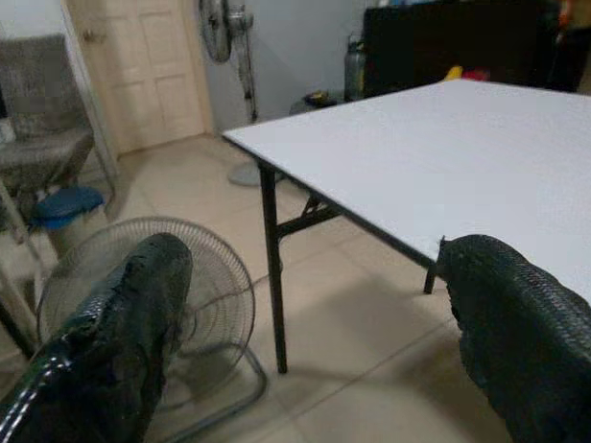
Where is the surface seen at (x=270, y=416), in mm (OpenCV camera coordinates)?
(-59, 453, 908)

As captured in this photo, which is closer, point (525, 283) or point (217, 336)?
point (525, 283)

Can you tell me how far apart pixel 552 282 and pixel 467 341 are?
0.92 inches

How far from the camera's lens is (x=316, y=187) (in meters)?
0.487

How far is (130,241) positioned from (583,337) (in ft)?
2.677

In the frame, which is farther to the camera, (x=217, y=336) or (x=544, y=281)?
(x=217, y=336)

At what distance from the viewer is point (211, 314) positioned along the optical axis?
89.2 cm

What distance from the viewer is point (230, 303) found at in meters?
0.895

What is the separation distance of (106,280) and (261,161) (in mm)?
550

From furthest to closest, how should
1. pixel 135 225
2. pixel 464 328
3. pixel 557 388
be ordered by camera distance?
1. pixel 135 225
2. pixel 464 328
3. pixel 557 388

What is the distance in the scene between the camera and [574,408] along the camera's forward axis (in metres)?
0.062

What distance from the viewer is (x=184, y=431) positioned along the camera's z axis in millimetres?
875

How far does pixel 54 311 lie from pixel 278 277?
43.8 cm

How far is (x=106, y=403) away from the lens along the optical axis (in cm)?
6.2

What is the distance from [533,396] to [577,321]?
0.60 inches

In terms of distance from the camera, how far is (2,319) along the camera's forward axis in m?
0.832

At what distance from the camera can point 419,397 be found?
91.8 centimetres

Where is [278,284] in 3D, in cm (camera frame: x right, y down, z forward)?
(-3.7, 13.6, 84.4)

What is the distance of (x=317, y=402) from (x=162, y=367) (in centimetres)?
94.9

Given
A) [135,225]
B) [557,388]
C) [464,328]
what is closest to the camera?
[557,388]

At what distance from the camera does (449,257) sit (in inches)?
3.85

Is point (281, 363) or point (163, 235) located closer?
point (163, 235)

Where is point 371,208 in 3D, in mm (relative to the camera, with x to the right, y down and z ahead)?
(84, -14, 430)
